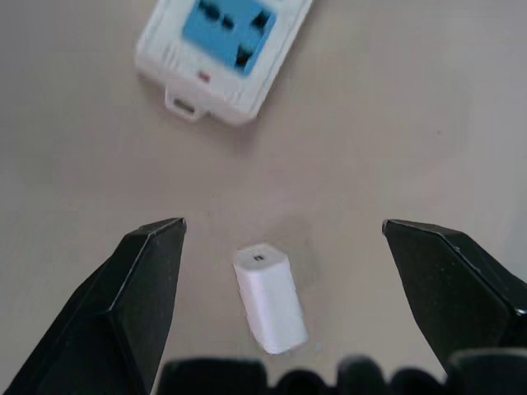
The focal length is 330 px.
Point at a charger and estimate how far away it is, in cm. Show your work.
Position in the image: (271, 299)
Endpoints: (255, 244), (284, 352)
Apparent span = sqrt((284 - 255)^2 + (352 - 244)^2) = 112 px
Physical span ≈ 6.2 cm
Distance from the camera = focal length * physical span / apparent span = 330 * 6.2 / 112 = 18.3 cm
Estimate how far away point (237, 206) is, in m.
0.19
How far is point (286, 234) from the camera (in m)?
0.21
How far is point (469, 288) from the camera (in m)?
0.07
